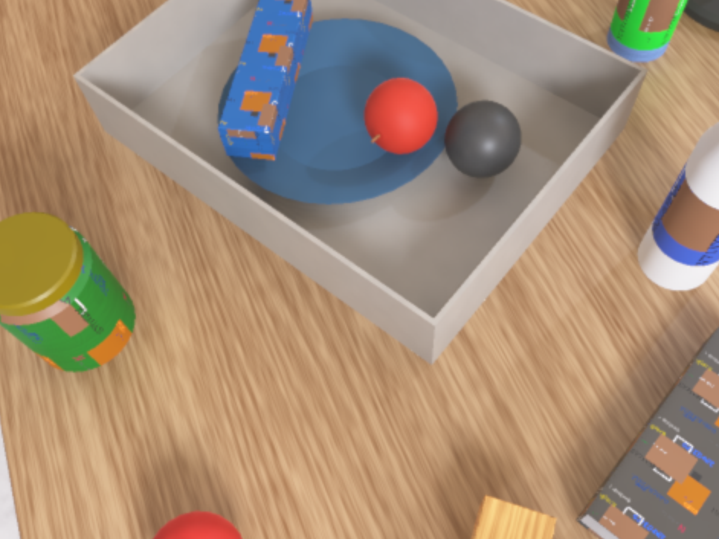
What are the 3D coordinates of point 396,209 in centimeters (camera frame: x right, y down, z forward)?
(3.3, -5.3, 63.1)

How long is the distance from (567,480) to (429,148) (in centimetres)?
30.8

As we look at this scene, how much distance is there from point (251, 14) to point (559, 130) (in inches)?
13.78

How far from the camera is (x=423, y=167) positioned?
628 mm

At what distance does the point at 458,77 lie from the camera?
27.69 inches

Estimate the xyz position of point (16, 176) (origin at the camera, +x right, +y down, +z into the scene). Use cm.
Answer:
(-32.9, -8.9, 68.0)

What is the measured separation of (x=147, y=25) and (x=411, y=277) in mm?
344

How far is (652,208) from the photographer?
61.9 cm

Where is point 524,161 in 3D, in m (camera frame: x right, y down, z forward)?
(0.152, -0.099, 0.649)

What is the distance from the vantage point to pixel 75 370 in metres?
0.57

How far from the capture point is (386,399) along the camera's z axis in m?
0.55

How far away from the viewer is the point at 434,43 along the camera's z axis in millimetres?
727

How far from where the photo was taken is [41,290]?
47.9 cm

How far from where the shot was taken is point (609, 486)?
0.47 metres

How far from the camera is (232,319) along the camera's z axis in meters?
0.59
